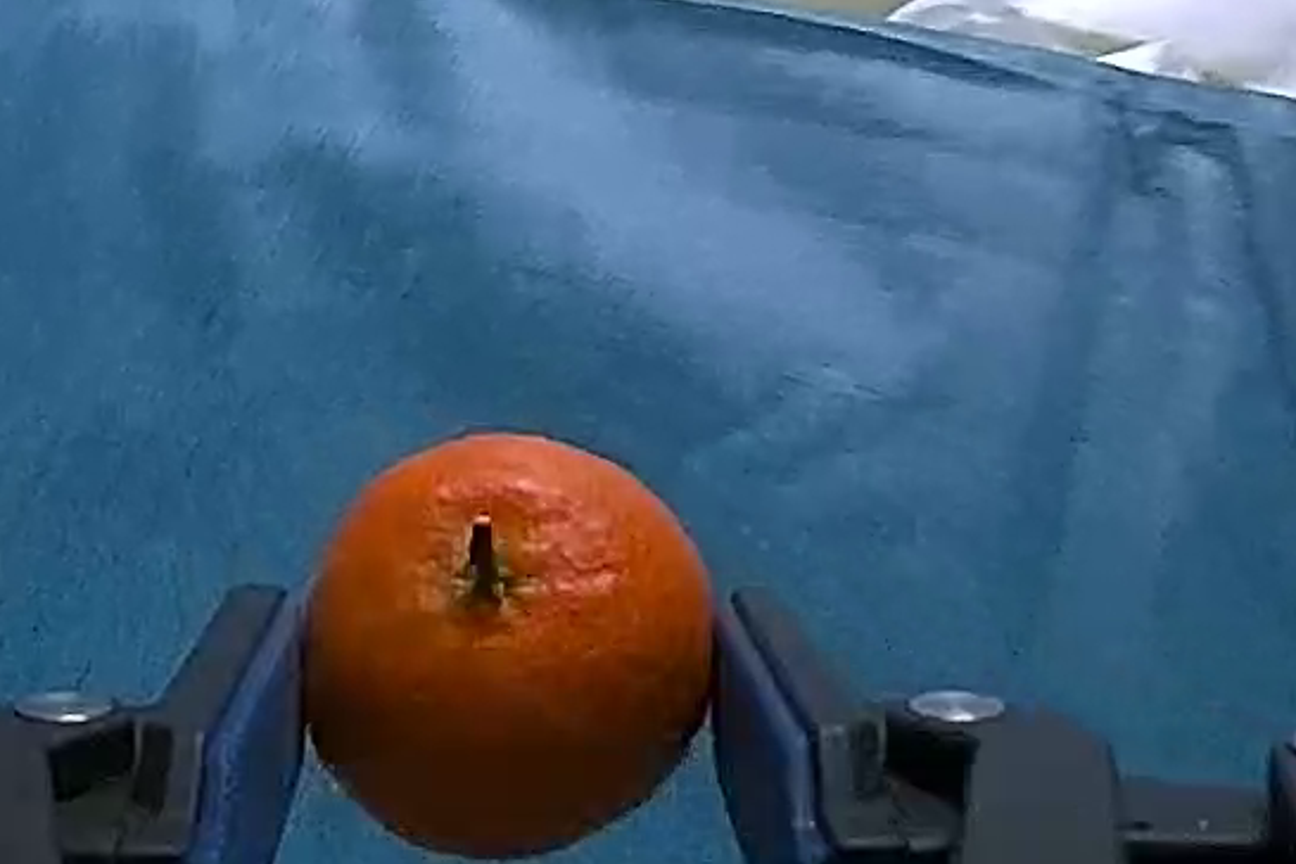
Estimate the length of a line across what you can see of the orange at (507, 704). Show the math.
Physical size ≈ 3.3 cm
Edge pixels: (507, 435), (507, 860)
Size in pixels = 860 − 435 = 425 px
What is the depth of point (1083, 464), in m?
0.244
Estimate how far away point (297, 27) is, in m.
0.324
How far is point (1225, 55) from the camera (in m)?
0.536
